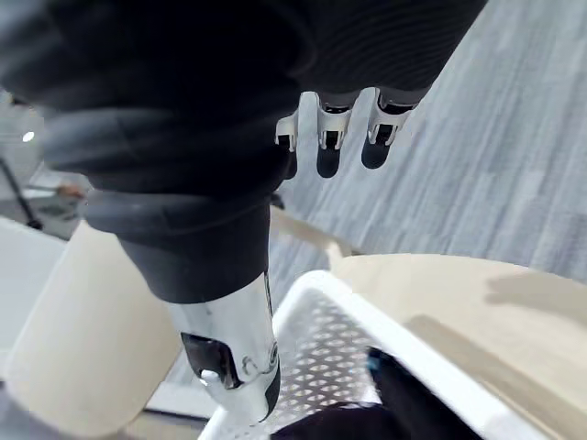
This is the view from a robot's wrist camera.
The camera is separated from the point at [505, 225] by 62.4 cm.
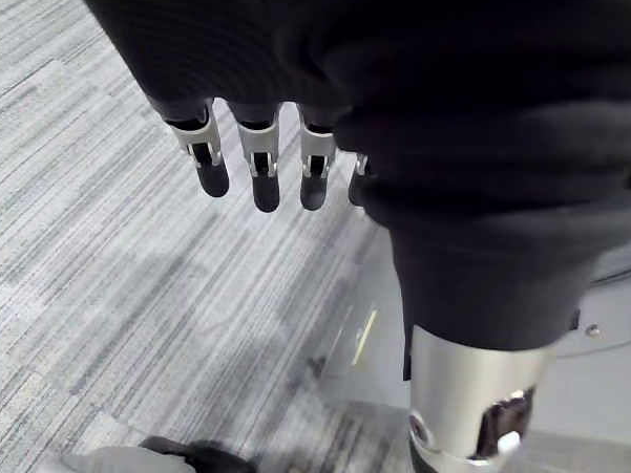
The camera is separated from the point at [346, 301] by 63.8 cm.
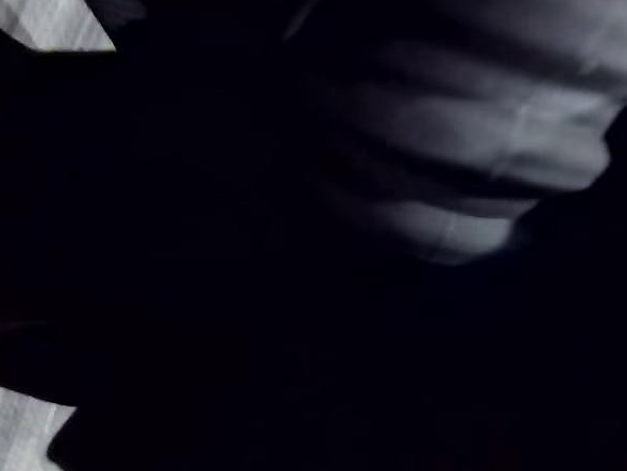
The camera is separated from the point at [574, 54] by 8.3 cm.
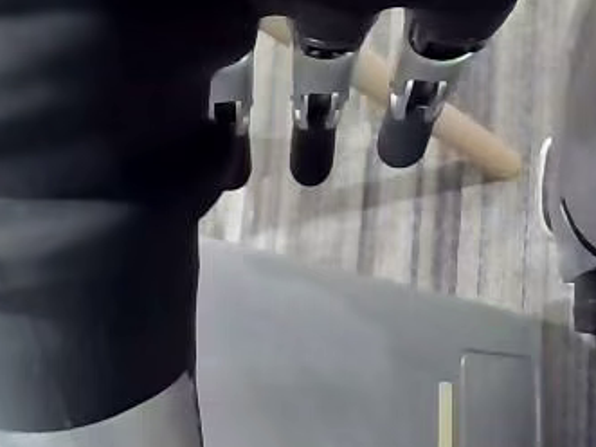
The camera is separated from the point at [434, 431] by 29.1 cm.
